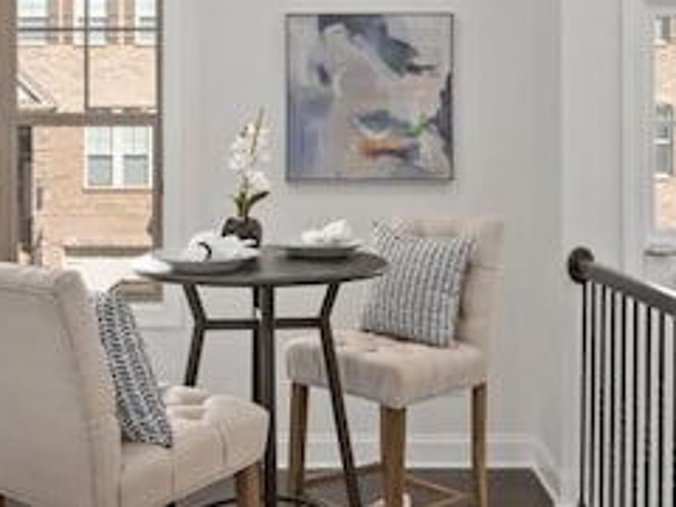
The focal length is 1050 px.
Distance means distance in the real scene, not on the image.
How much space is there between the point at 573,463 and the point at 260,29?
82.2 inches

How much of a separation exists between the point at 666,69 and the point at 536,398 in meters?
1.44

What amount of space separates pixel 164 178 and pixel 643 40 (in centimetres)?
213

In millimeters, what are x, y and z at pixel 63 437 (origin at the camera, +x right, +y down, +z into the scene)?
(-534, 355, 2038)

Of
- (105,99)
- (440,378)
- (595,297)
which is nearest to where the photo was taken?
(440,378)

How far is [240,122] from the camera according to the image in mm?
4356

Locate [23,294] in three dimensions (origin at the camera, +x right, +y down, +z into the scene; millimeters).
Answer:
(-599, 77, 1973)

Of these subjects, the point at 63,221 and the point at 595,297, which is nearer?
the point at 595,297

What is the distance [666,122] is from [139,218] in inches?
92.1

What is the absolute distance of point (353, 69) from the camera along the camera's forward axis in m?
4.34

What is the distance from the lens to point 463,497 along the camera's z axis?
316 centimetres

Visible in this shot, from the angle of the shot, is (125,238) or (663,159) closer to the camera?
(663,159)

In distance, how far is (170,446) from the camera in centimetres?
220

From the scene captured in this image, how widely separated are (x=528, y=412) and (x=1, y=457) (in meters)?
2.79

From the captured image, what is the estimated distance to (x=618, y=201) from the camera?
4.03 metres

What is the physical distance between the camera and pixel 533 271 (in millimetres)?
4391

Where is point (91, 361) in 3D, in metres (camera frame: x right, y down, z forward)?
(-0.47, 0.20, 1.99)

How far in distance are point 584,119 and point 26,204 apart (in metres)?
2.54

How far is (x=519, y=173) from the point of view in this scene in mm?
4443

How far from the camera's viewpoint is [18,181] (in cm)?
482

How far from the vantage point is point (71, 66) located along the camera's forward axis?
4.79 meters

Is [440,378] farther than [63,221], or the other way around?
[63,221]

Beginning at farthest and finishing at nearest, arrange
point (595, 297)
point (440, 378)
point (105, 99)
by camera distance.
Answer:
point (105, 99) → point (595, 297) → point (440, 378)
